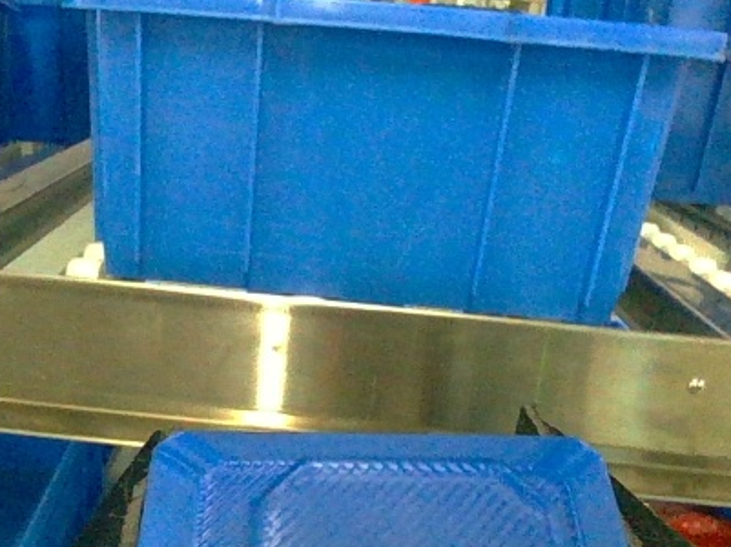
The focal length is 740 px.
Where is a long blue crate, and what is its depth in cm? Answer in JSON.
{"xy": [465, 113], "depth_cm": 39.2}
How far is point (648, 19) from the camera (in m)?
0.760
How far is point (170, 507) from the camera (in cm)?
7.3
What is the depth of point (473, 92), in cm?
38.8
